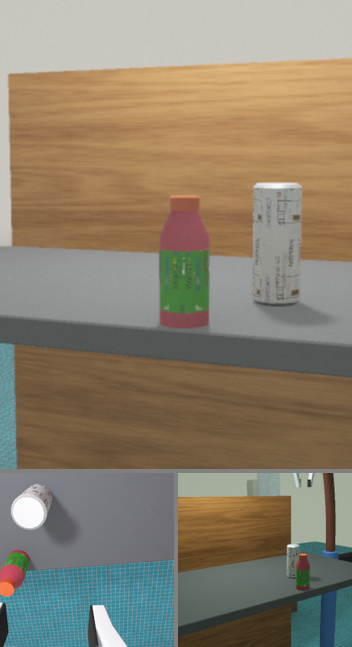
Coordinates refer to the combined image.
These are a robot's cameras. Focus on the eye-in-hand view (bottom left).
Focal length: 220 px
Sideways distance, fingertips to the can (inches)? Answer: 1.7 left
Determine the vertical component, in the gripper camera image, of the can's offset from the gripper's pointing line. Answer in inches. Answer: 0.8 up
What's the fingertip-to-target distance if the target is the bottle (inches)? Digits only. Answer: 11.8
